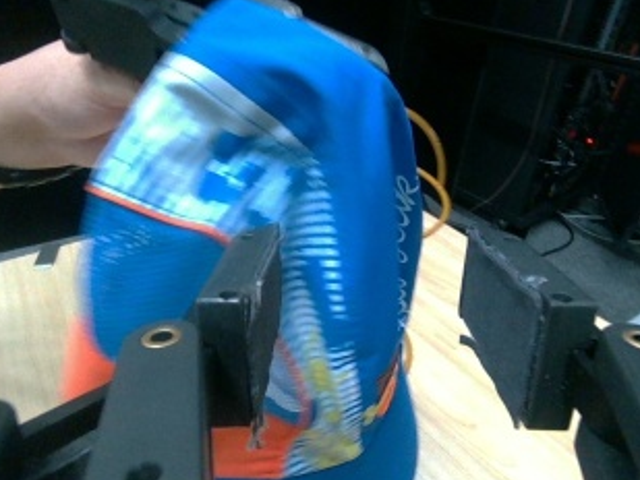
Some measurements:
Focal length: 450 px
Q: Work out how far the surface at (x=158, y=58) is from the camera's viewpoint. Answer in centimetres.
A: 15.6 cm from the camera.
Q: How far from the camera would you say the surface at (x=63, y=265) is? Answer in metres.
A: The camera is 0.566 m from the surface at (x=63, y=265).
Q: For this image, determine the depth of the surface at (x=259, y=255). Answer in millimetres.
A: Looks like 88 mm.
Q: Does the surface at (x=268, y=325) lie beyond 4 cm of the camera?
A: yes
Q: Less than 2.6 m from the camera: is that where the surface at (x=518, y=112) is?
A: yes
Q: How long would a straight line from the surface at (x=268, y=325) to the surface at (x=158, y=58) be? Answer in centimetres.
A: approx 11.4 cm
